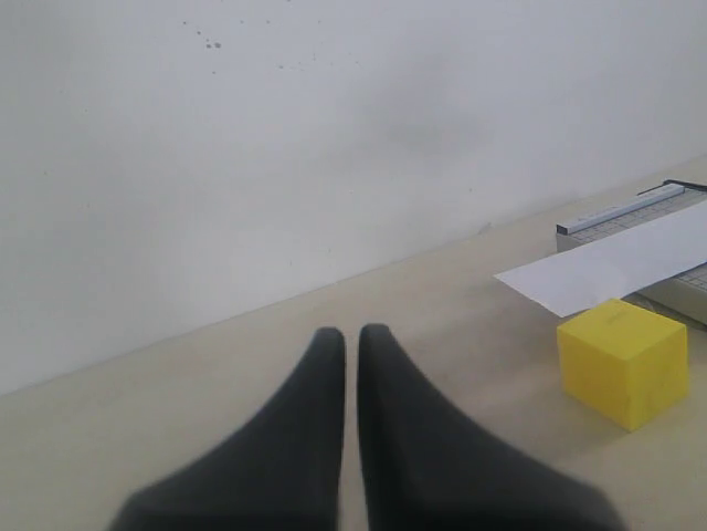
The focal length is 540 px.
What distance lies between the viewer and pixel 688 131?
2.658 ft

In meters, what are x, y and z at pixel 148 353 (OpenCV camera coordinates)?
(-0.237, 0.131, 0.641)

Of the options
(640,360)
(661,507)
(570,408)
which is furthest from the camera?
(570,408)

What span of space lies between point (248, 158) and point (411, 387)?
0.578 m

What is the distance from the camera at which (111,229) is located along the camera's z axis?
0.618 metres

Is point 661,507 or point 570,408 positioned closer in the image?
point 661,507

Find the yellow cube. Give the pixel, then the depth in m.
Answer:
(621,361), 0.362 m

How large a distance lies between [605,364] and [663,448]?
64 millimetres

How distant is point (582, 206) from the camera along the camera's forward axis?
777 millimetres

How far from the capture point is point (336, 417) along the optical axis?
10.0 cm

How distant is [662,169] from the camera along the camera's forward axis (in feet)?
2.689

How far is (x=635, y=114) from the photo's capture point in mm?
774

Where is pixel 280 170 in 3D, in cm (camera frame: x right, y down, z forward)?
(-8.6, -8.4, 65.2)

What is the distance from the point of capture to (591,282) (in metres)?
0.484

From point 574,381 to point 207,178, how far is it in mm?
437

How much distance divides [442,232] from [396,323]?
0.672ft

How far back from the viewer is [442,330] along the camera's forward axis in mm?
555

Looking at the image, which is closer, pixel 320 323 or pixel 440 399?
pixel 440 399
